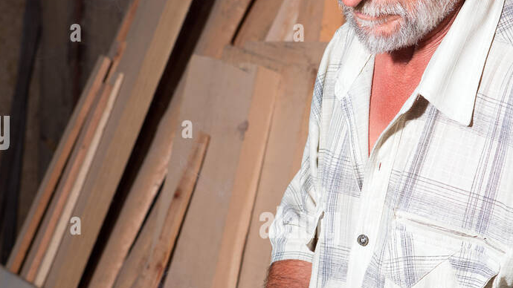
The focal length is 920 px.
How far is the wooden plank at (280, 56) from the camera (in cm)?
305.7
